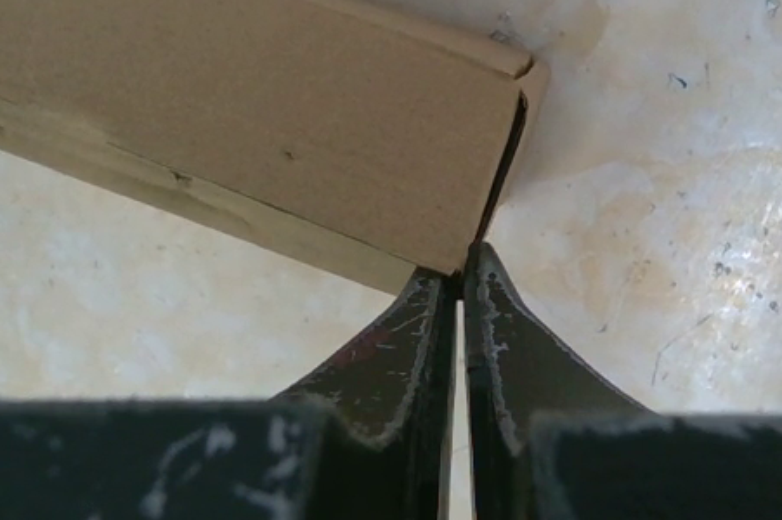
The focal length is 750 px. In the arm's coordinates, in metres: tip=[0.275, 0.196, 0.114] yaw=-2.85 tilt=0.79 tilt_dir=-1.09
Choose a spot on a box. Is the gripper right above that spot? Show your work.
Box: at (280, 110)
Spot straight below the gripper: (524, 189)
Offset right in the picture ≈ -0.033 m
Offset up in the picture ≈ 0.029 m
Picture right, in the arm's axes = (cos(yaw), sin(yaw)) = (cos(-2.85), sin(-2.85)) = (-0.958, -0.287)
Picture up, in the arm's axes = (-sin(yaw), cos(yaw)) = (0.287, -0.958)
Move = offset right × picture right + offset up × picture up = -0.033 × (-0.958, -0.287) + 0.029 × (0.287, -0.958) = (0.040, -0.018) m
New position = tip + move = (0.275, 0.196) + (0.040, -0.018) = (0.315, 0.178) m
Length of the move = √(0.040² + (-0.018)²) = 0.044 m
Lined up (within 0.02 m)? 0.044 ≥ 0.02, so no
